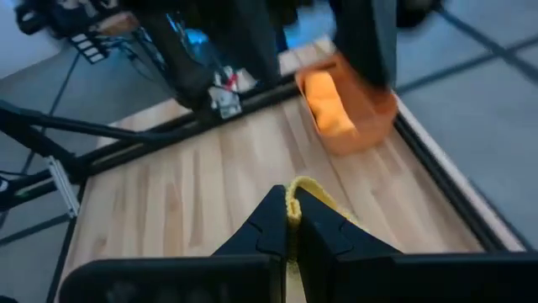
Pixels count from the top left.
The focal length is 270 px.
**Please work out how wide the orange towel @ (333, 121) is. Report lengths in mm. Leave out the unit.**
60

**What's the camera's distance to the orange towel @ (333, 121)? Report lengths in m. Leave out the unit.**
0.485

